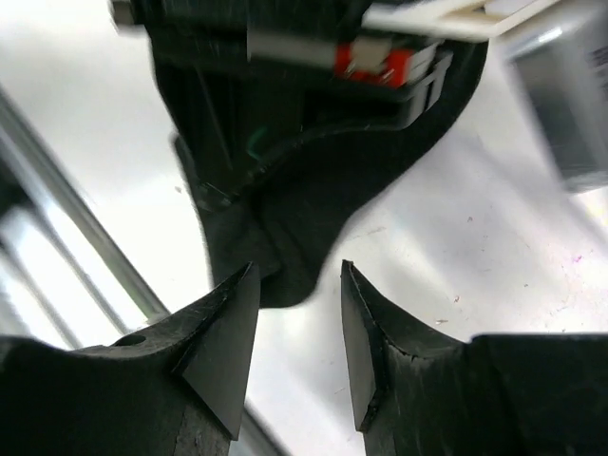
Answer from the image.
- the spot at (440, 71) depth (mm): 116
- front-most of the spot at (477, 236), the spot at (177, 314): spot at (177, 314)
- the spot at (34, 181) depth (from camera) (mm): 216
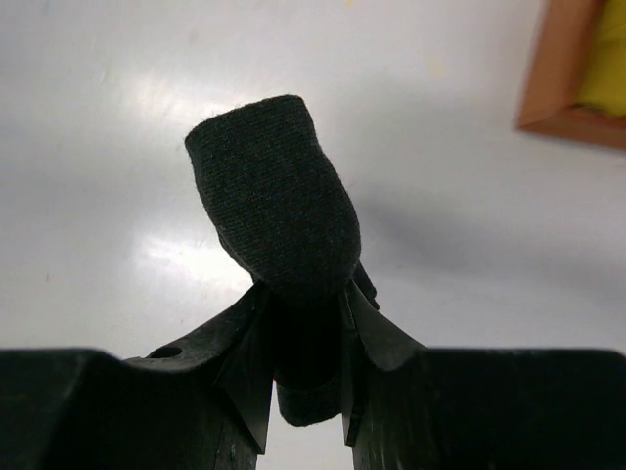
- the spot at (610, 162) depth (mm): 252
- the spot at (400, 78) depth (from camera) (mm): 253
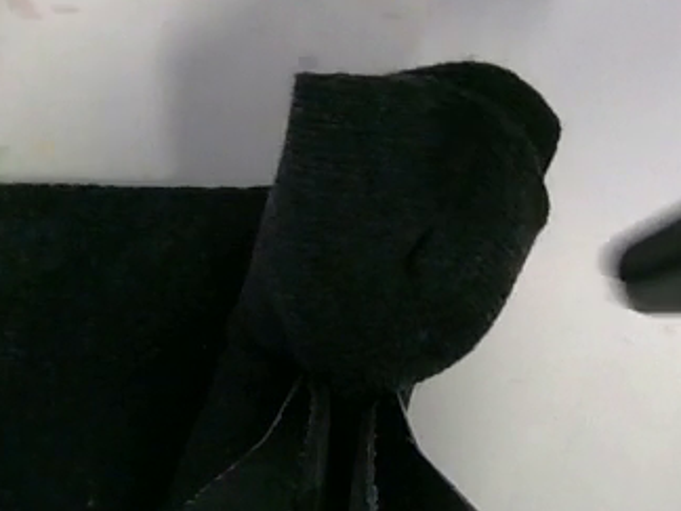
- the spot at (209, 305) depth (mm): 156
- the spot at (293, 484) depth (from camera) (mm): 93
